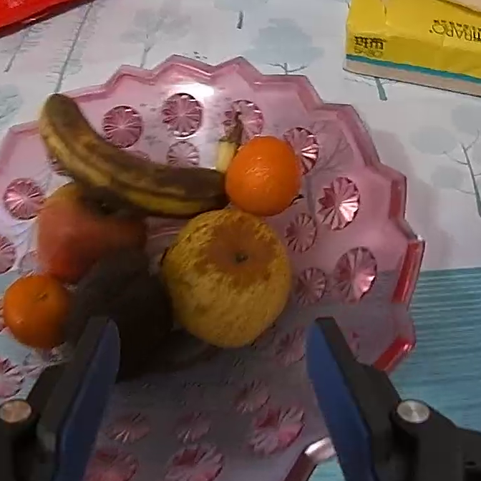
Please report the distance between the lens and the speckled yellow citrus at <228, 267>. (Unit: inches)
Roughly 8.0 in from the viewpoint.

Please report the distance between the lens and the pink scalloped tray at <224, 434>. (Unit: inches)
Roughly 7.4 in from the viewpoint.

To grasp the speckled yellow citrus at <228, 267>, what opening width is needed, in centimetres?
About 6.3 cm, judging by the image.

